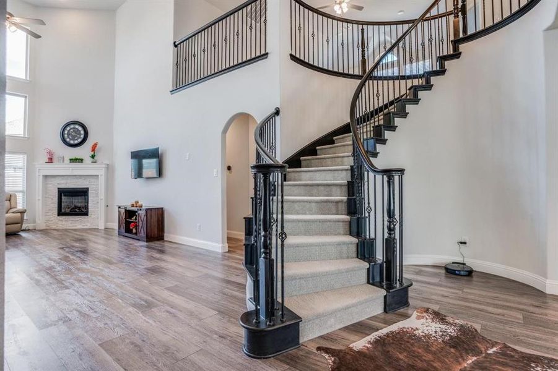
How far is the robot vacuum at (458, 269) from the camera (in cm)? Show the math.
Opposite edges: (444, 267), (473, 270)
Physical span ≈ 35.0 cm
Span in pixels = √((473 - 444)² + (270 - 267)²) = 29 px
Focal length ≈ 280 px
Depth = focal length × physical span / span in pixels = 280 × 35.0 / 29 = 337.9 cm
